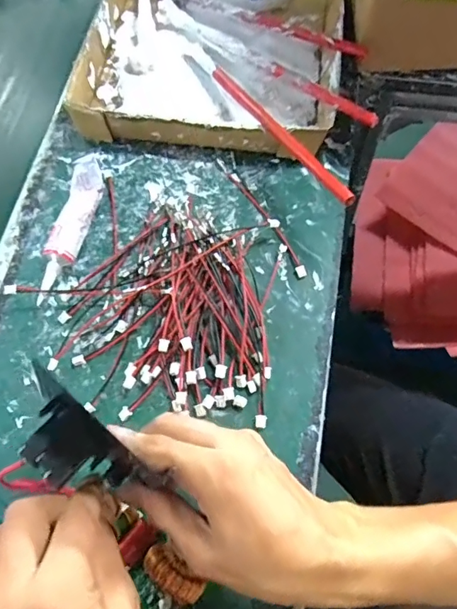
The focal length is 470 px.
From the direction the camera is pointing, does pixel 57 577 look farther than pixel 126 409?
No

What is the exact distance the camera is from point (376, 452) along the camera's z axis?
525 millimetres

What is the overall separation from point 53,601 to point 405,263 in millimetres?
861

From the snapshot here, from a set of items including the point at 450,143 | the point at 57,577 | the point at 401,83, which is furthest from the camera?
the point at 450,143

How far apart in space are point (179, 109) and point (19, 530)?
1.248 feet

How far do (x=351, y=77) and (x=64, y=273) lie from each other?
33.3 centimetres

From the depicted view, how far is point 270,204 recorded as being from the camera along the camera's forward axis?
0.41 meters

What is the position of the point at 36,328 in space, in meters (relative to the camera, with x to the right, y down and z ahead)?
(-0.153, 0.019, 0.377)

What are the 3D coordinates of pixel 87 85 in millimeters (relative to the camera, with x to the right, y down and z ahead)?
(-135, -210, 455)

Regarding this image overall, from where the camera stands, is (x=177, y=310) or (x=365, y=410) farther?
(x=365, y=410)

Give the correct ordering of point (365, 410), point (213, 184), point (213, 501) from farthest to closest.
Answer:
point (365, 410) → point (213, 184) → point (213, 501)

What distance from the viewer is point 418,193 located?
987 mm

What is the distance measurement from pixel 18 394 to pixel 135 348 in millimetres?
93

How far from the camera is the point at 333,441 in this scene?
571 mm

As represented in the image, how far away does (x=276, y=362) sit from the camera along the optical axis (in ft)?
1.17

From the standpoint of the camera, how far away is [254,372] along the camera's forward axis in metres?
0.35

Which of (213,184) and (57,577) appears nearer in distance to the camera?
(57,577)

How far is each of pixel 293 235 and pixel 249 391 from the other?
0.14 meters

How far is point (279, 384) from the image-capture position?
1.151ft

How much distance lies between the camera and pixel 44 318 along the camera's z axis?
0.38 metres

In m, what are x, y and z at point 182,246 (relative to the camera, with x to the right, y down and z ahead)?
(-0.037, -0.047, 0.378)

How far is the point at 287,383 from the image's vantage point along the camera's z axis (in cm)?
35.1

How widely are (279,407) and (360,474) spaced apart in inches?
10.11
